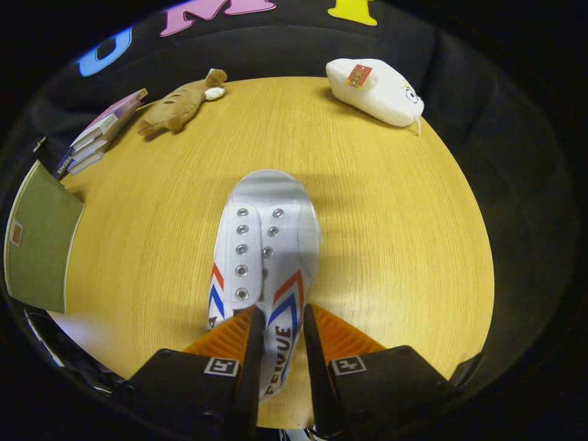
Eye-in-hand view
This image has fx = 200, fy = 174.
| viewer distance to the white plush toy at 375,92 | 224 millimetres |
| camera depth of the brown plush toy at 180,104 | 282 millimetres |
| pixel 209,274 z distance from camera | 178 millimetres |
